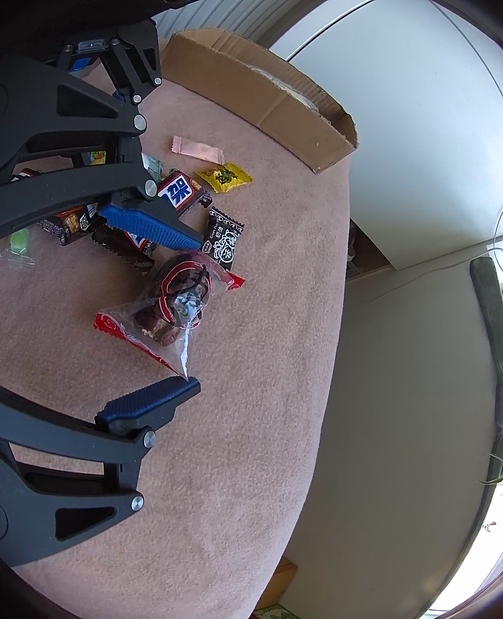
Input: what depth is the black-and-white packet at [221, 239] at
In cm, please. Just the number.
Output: 14.9
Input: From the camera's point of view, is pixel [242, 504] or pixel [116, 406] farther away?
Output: pixel [242, 504]
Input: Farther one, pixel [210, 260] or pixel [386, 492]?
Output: pixel [386, 492]
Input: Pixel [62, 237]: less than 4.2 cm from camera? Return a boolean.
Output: false
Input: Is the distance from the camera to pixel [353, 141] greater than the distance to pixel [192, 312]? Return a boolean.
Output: true
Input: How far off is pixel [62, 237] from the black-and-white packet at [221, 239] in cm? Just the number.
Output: 9.9
